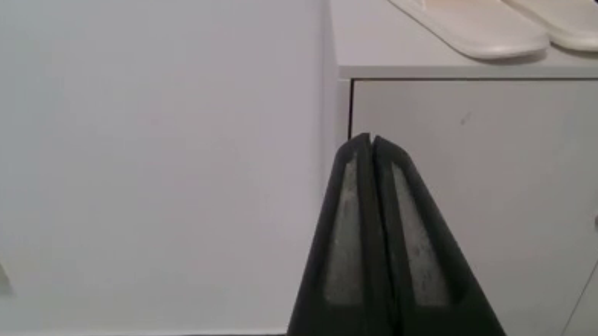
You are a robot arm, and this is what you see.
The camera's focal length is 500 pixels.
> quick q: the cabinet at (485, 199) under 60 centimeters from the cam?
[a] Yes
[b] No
[a]
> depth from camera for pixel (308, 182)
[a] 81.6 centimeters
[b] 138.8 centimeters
[a]
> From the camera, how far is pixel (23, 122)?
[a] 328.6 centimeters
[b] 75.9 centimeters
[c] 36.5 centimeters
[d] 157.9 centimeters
[b]
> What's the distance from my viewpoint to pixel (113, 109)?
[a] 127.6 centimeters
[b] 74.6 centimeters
[b]
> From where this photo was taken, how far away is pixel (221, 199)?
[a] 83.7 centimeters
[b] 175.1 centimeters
[a]
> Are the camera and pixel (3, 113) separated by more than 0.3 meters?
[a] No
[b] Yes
[b]
